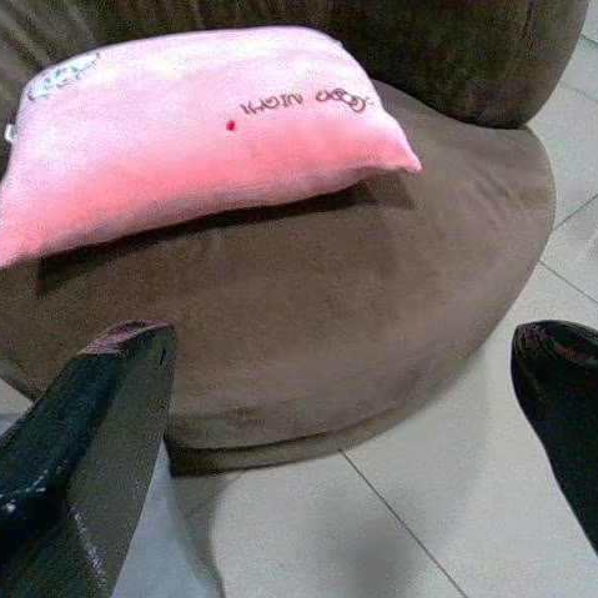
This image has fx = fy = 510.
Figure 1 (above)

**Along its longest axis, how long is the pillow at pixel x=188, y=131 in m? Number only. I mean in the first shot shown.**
0.35

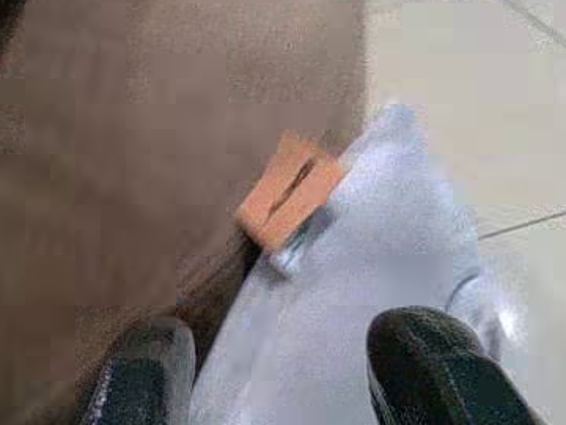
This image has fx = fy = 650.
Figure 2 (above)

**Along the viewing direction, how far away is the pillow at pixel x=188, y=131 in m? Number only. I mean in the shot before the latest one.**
0.45

